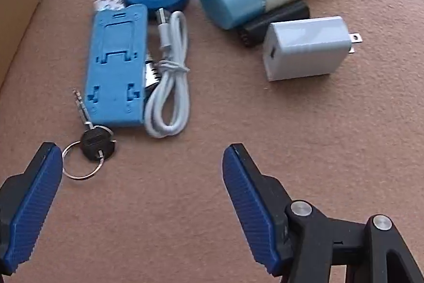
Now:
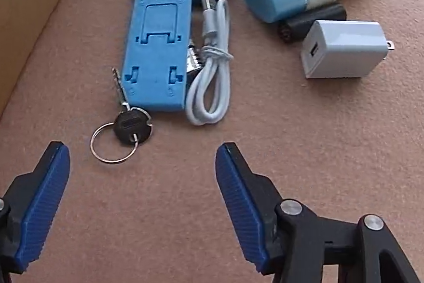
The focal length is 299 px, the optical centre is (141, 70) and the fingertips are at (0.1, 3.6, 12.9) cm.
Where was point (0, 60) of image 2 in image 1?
out of view
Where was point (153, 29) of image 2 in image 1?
[111, 49]
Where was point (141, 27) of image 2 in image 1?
[100, 48]
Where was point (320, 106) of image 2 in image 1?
[284, 107]
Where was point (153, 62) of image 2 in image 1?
[112, 80]
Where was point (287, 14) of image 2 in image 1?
[244, 18]
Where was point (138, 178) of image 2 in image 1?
[106, 191]
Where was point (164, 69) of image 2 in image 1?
[122, 87]
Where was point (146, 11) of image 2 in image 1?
[105, 31]
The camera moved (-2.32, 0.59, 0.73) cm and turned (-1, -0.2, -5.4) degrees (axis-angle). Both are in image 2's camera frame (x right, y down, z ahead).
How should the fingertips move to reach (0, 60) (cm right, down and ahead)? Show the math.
Same point in image 1: out of view, so can't triangulate
Depth ≈ 15.3 cm
Right of the camera ≈ -7.8 cm
Down from the camera ≈ -0.6 cm
From the fingertips = (right, down, depth) - fingertips = (-7.8, -0.6, 15.3) - (0.1, 3.6, 12.9) = (-7.9, -4.2, 2.4) cm
Between the fingers? no
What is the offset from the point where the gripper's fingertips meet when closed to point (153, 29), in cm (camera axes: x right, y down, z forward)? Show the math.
Same point in image 1: (111, 49)
Lens distortion: small
Corrected for the turn = (111, 49) rotated by (1, 0.2, 5.4) degrees = (114, 41)
Shift in x = 114 - 153 = -39 px
Pixels from centre = 114 - 141 = -27 px
Depth = (focal length * move right - pixels from centre * move ahead) / shift = (299 * (-2.32) - (-27) * 0.73) / (-39) = (-693.68 - (-19.71)) / (-39) = -673.97 / (-39) = 17.3 cm
Right of the camera = (x - centre x) * depth / focal length = (153 - 141) * 17.3 / 299 = 0.7 cm
Down from the camera = (y - centre y) * depth / focal length = (29 - 70) * 17.3 / 299 = -2.4 cm
From the fingertips = (right, down, depth) - fingertips = (0.7, -2.4, 17.3) - (0.1, 3.6, 12.9) = (0.6, -6.0, 4.4) cm
Between the fingers? no
